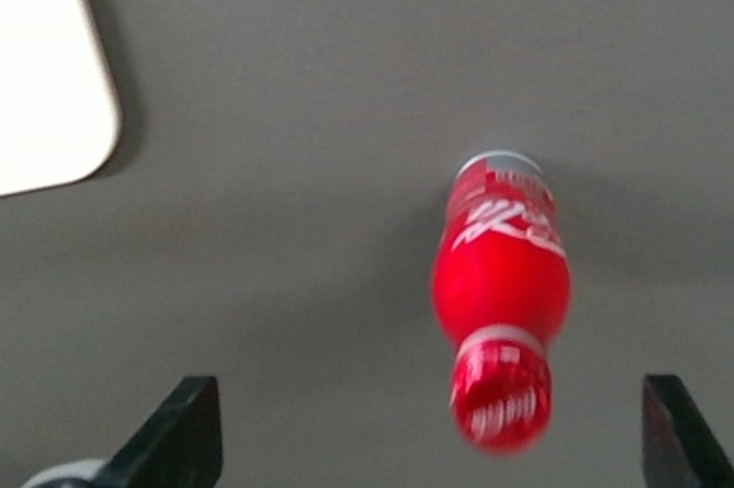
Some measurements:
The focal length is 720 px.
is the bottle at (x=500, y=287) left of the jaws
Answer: No.
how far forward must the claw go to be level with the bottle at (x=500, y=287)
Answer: Around 0.071 meters.
